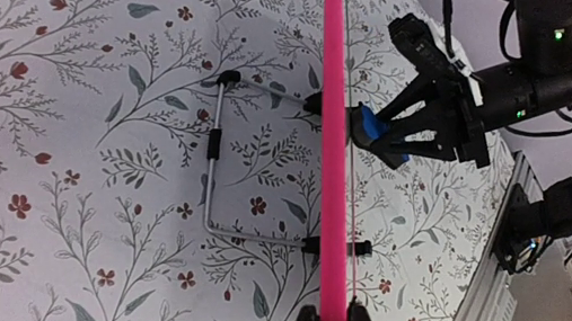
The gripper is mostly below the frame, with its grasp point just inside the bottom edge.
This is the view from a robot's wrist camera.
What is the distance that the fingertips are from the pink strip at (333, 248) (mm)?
Looks like 22 mm.
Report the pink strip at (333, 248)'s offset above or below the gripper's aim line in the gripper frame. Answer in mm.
You'd move 21 mm up.
